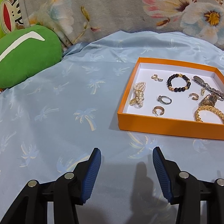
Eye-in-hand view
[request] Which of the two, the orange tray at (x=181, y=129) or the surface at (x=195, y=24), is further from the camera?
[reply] The surface at (x=195, y=24), it's more distant.
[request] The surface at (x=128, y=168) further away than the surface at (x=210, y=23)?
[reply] No.
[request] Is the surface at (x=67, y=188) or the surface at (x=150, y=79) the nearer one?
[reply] The surface at (x=67, y=188) is closest.
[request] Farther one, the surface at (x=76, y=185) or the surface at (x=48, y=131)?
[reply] Looks like the surface at (x=48, y=131).
